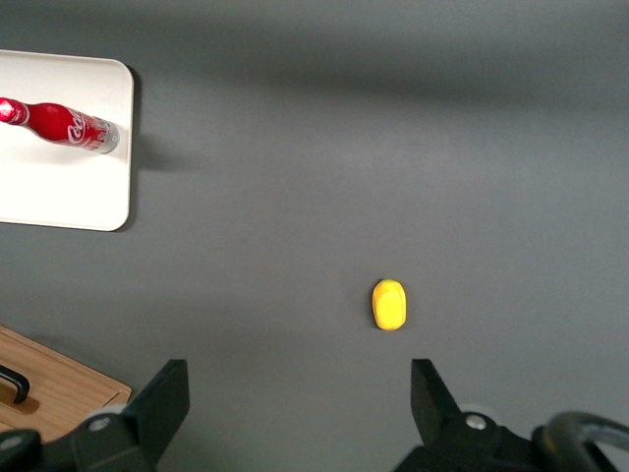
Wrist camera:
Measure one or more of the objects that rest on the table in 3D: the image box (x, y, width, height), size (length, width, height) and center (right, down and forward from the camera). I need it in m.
yellow oval object: [372, 279, 34, 51]; [0.071, 0.046, 0.040]; [0.115, 0.105, 0.593] m

